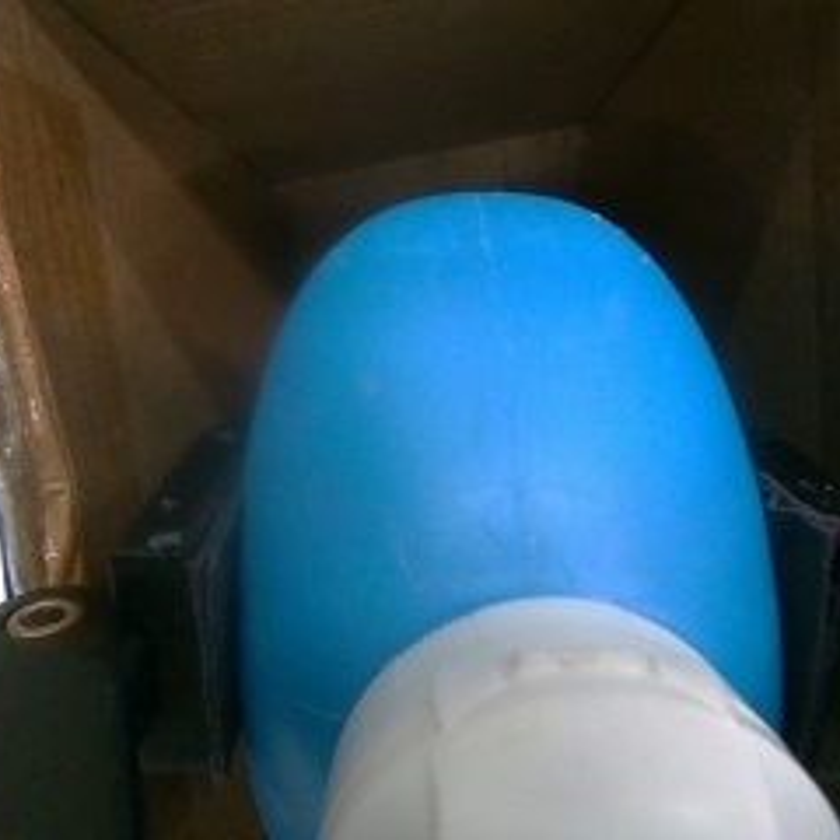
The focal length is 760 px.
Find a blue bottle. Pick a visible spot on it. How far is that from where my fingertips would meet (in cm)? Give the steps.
Where the fingertips would meet: pixel (474, 471), depth ~ 11.4 cm
Blue bottle: pixel (498, 460), depth ~ 6.9 cm
Forward = object depth - fingertip depth = 6.9 - 11.4 = -4.5 cm
Right of the fingertips ~ -0.2 cm
Down from the fingertips ~ -0.4 cm
Total distance = sqrt(forward**2 + right**2 + down**2) = sqrt((-4.5)**2 + (-0.2)**2 + (-0.4)**2) = 4.5 cm
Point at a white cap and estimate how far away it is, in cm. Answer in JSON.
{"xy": [551, 726], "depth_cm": 4.8}
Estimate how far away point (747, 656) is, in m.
0.070
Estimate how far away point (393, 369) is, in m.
0.073
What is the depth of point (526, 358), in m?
0.073
